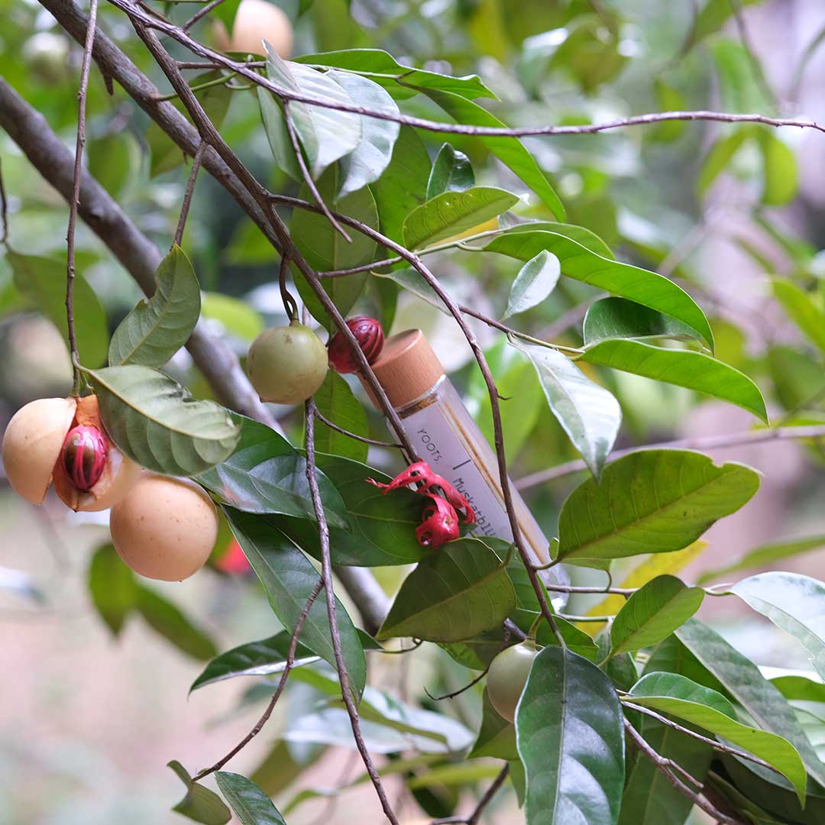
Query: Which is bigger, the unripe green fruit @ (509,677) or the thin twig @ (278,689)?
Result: the thin twig
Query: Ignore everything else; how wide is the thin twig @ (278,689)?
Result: 3 millimetres
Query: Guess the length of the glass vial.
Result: 162 millimetres
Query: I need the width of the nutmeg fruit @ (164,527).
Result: 50 millimetres
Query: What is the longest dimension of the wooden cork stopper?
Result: 44 millimetres
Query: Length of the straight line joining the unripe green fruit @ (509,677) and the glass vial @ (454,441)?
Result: 124 millimetres
